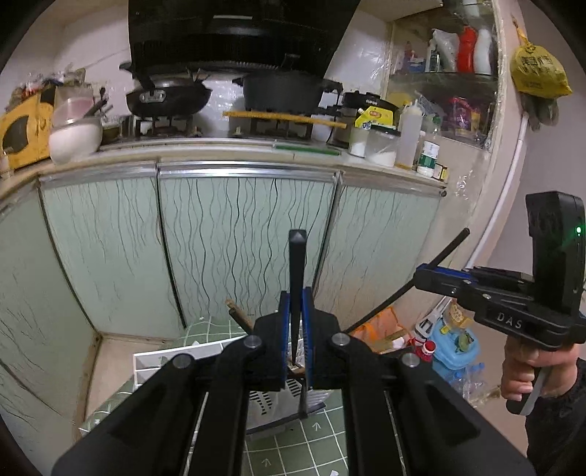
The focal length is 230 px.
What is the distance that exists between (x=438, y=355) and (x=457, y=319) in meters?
0.16

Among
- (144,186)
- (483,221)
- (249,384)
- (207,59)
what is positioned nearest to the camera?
(249,384)

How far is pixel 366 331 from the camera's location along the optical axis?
69.9cm

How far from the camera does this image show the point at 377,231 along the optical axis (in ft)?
2.21

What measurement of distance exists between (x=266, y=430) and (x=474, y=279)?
32.7 cm

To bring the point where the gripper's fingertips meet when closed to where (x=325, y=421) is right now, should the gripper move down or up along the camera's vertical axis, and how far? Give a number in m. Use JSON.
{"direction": "down", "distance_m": 0.270}

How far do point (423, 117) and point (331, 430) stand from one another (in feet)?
3.20

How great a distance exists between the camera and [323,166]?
53.7cm

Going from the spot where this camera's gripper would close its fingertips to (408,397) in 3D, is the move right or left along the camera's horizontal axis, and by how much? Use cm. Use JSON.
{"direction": "right", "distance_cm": 3.6}

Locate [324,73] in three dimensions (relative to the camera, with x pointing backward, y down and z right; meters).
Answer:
(-0.798, -0.770, 0.140)

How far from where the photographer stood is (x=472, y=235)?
583mm

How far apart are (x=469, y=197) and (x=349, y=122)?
53.6 cm

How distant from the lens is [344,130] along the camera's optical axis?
0.83 metres

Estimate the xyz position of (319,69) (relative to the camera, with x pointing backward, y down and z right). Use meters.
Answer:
(-0.772, -0.773, 0.113)

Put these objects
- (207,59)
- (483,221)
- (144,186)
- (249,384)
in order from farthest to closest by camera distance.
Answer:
(207,59)
(483,221)
(144,186)
(249,384)

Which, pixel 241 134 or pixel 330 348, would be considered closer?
pixel 330 348

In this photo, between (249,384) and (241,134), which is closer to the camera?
(249,384)

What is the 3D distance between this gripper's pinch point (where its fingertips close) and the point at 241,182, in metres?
0.44

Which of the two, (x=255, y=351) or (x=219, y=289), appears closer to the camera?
(x=255, y=351)

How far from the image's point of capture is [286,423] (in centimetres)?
26.0

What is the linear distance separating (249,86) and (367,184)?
20.52 inches

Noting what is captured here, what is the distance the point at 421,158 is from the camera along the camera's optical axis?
26.04 inches

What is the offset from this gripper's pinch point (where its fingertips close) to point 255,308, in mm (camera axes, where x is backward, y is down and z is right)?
(-610, 186, -128)

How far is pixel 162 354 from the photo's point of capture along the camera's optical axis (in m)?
0.19

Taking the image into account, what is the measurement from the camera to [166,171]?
0.45 metres

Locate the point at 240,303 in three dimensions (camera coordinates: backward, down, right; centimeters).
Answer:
(-71.1, 19.6, -17.5)

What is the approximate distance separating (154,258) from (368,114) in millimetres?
891
